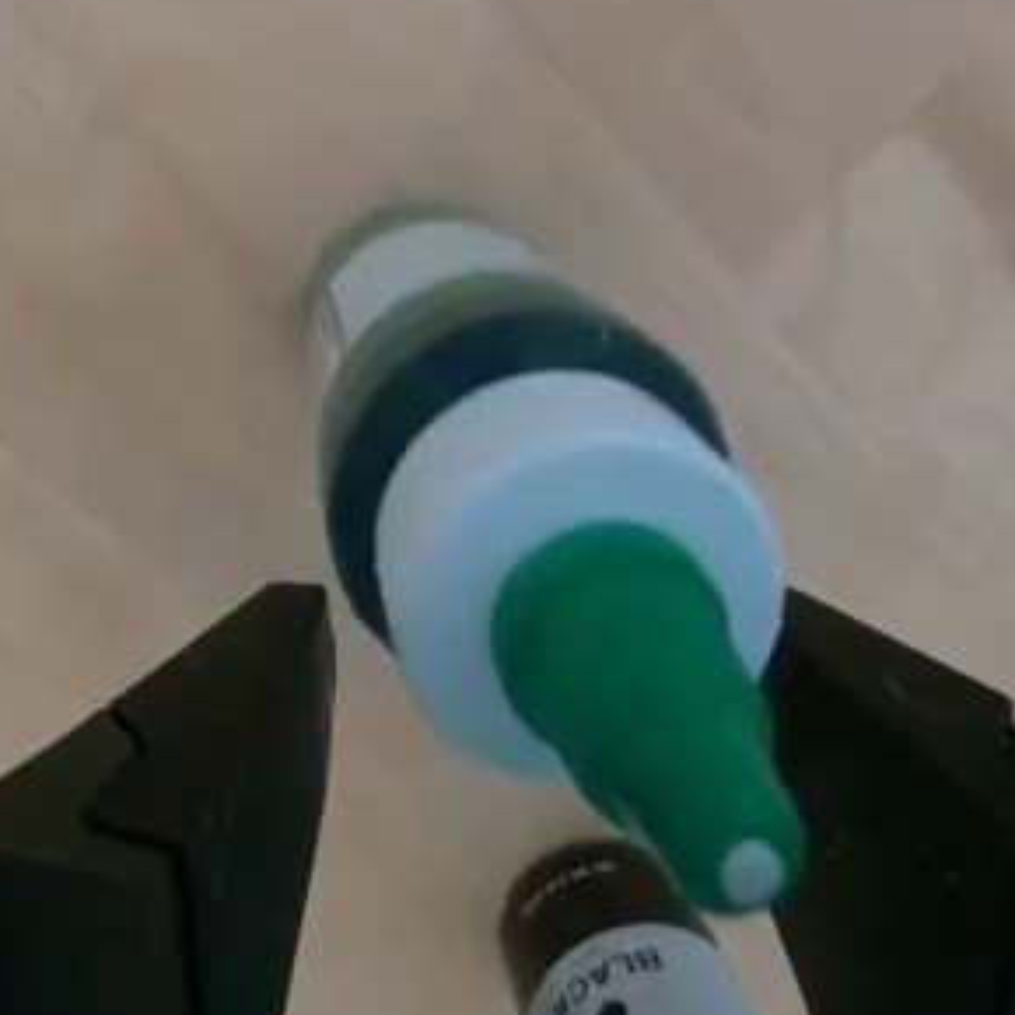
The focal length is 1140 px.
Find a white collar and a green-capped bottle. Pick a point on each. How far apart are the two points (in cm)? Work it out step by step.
White collar: pixel (498, 568), depth ~ 7.7 cm
Green-capped bottle: pixel (516, 463), depth ~ 7.6 cm
Gap across the image ~ 0.7 cm
Depth gap = 7.7 - 7.6 = 0.1 cm
Total distance = sqrt(gap across the image**2 + depth gap**2) = sqrt(0.7**2 + 0.1**2) = 0.7 cm
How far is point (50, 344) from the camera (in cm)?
16.3
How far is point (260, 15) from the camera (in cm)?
15.5
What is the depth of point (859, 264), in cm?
17.5
